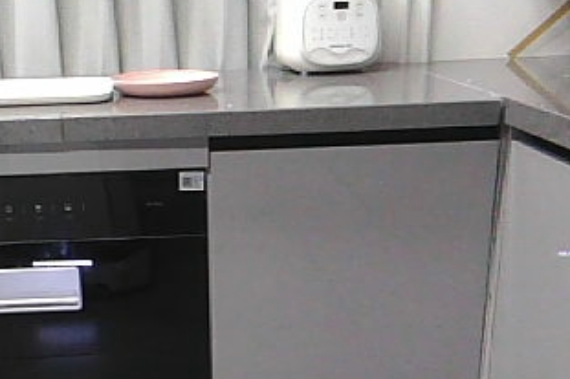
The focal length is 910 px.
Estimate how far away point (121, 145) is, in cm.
142.2
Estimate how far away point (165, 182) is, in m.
1.45
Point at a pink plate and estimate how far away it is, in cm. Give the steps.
Pixel: (158, 81)
Edge pixels: (114, 83), (213, 83)
Span in pixels = 213 - 114 = 99 px
Actual span ≈ 17.8 cm
Depth = focal length · actual span / span in pixels = 910 · 17.8 / 99 = 163.6 cm
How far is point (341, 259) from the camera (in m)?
1.50
